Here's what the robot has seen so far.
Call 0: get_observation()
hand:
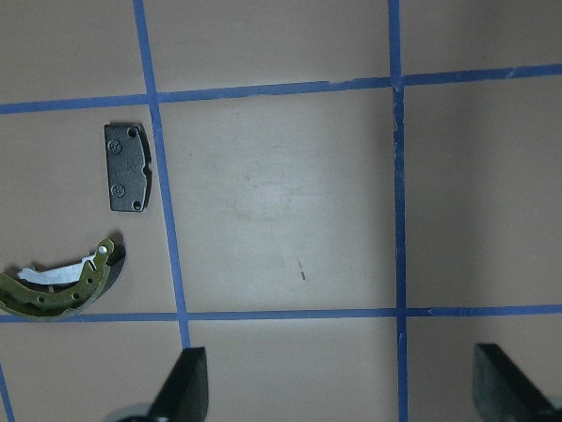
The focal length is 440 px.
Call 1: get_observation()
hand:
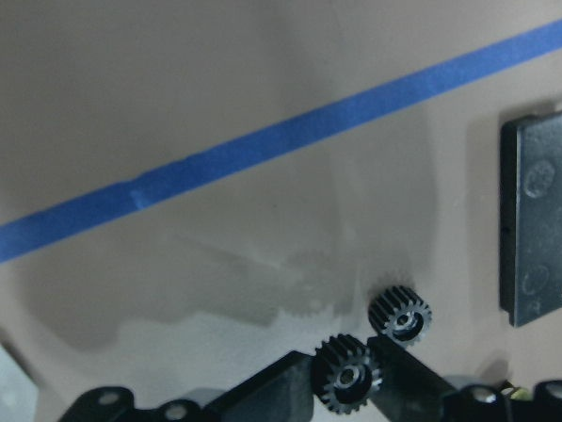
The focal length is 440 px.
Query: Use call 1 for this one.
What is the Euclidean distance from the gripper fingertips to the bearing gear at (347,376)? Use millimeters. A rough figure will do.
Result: 29
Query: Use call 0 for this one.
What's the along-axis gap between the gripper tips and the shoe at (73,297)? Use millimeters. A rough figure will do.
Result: 304
